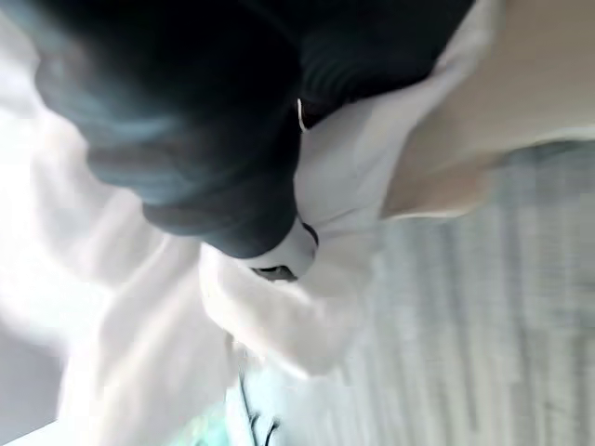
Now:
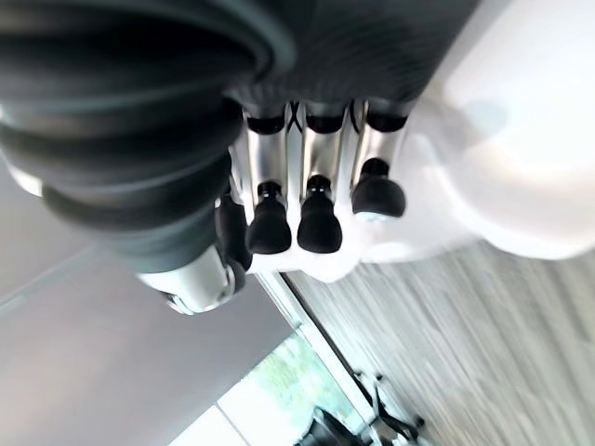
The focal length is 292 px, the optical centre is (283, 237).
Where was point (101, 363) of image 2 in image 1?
out of view
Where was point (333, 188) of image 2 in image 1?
moved
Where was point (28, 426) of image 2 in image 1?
out of view
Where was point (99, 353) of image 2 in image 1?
out of view
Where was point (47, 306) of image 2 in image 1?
out of view
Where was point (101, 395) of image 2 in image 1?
out of view
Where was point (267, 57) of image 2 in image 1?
on the gripper
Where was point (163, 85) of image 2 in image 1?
on the gripper
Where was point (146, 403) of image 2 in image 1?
out of view
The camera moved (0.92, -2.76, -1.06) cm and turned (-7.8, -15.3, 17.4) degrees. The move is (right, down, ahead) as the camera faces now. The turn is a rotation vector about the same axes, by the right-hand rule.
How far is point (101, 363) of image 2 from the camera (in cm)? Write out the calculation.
Match in image 1: out of view, so can't triangulate
Depth by eye ≈ 105.9 cm
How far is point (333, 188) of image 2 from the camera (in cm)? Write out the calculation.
Match in image 1: it moved, so can't triangulate
Depth by eye ≈ 12.7 cm
